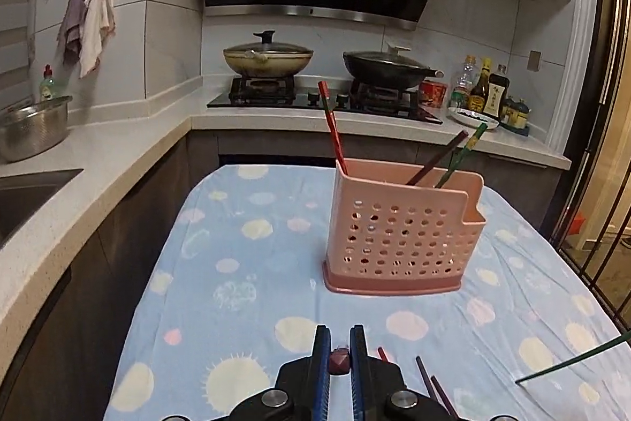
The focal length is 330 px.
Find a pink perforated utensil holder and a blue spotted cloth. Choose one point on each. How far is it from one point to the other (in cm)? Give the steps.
Pink perforated utensil holder: at (403, 244), depth: about 36.3 cm
Blue spotted cloth: at (253, 276), depth: about 39.2 cm
Offset across the image: about 18.0 cm
Depth offset = 39.2 - 36.3 = 2.9 cm
Total distance = sqrt(offset across the image^2 + depth offset^2) = sqrt(18.0^2 + 2.9^2) = 18.2 cm
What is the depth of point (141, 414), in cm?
22.3
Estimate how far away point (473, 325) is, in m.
0.369
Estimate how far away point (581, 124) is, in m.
0.945
